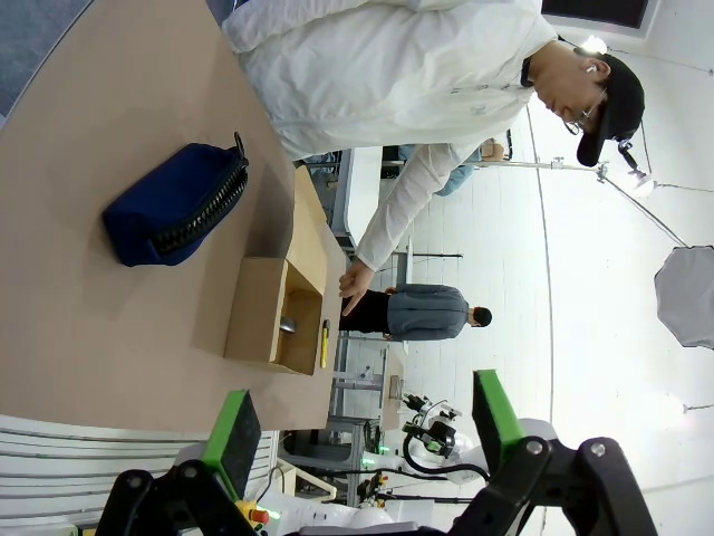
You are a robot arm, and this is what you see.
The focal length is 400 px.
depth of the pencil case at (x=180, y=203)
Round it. 0.4m.
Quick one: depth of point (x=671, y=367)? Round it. 3.6m.
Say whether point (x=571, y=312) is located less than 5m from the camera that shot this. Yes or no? Yes.
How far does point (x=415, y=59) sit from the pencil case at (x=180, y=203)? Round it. 0.5m.
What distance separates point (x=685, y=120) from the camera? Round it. 4.0m.
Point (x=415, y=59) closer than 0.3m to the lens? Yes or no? No.
